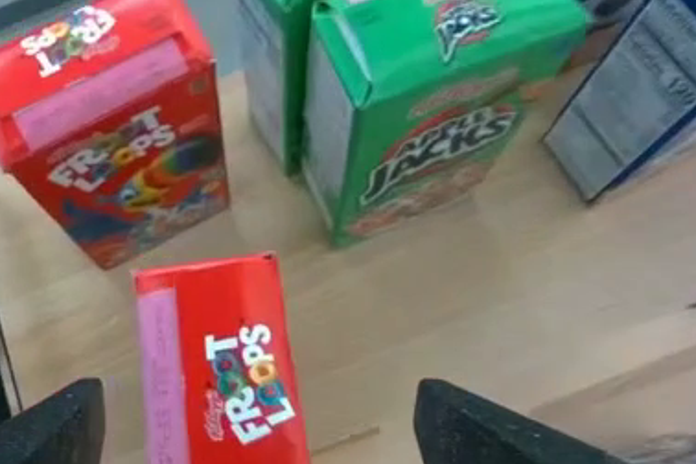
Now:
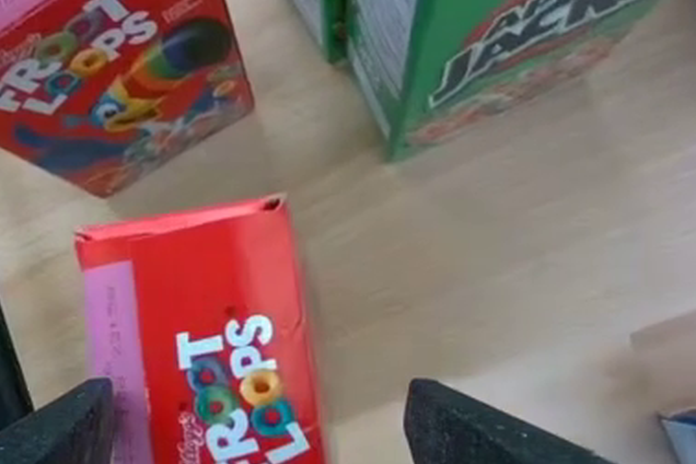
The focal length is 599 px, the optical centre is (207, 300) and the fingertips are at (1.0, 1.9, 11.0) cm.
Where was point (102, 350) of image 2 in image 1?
[150, 349]
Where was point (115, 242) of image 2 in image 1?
[163, 275]
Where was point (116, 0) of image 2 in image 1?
[153, 116]
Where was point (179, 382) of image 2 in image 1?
[206, 368]
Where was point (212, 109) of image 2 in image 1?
[199, 203]
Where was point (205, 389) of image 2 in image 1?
[224, 373]
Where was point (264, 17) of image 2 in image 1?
[238, 139]
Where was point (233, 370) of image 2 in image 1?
[244, 360]
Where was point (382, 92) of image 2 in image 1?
[327, 194]
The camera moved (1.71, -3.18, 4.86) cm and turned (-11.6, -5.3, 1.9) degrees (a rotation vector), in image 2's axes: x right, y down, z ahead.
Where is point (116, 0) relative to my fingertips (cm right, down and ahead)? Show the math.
In image 1: (153, 116)
Lens distortion: small
Corrected for the turn = (153, 116) rotated by (11.6, 5.3, -1.9) degrees = (198, -25)
Shift in x = 198 - 116 = 82 px
Pixels from centre = 198 - 207 = -9 px
Depth = (focal length * move right - pixels from centre * move ahead) / shift = (599 * 1.71 - (-9) * 4.86) / 82 = (1024.29 - (-43.74)) / 82 = 1068.03 / 82 = 13.0 cm
Right of the camera = (x - centre x) * depth / focal length = (116 - 207) * 13.0 / 599 = -2.0 cm
Down from the camera = (y - centre y) * depth / focal length = (0 - 300) * 13.0 / 599 = -6.5 cm
Offset = (right, down, depth) - fingertips = (-2.0, -6.5, 13.0) - (1.0, 1.9, 11.0) = (-3.0, -8.4, 2.0) cm
If I closed now, would that point be between the fingertips? no
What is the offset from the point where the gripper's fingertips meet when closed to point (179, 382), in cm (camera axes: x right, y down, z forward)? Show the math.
In image 1: (206, 368)
Lens distortion: small
Corrected for the turn = (206, 368) rotated by (11.6, 5.3, -1.9) degrees = (262, 245)
Shift in y = 245 - 382 = -137 px
Pixels from centre = 245 - 300 = -55 px
Depth = (focal length * move down - pixels from centre * move ahead) / shift = (599 * (-3.18) - (-55) * 4.86) / (-137) = (-1904.82 - (-267.3)) / (-137) = -1637.52 / (-137) = 12.0 cm
Right of the camera = (x - centre x) * depth / focal length = (179 - 207) * 12.0 / 599 = -0.6 cm
Down from the camera = (y - centre y) * depth / focal length = (382 - 300) * 12.0 / 599 = 1.6 cm
Offset = (right, down, depth) - fingertips = (-0.6, 1.6, 12.0) - (1.0, 1.9, 11.0) = (-1.6, -0.3, 1.0) cm
If I closed now, would that point be between the fingertips? maybe
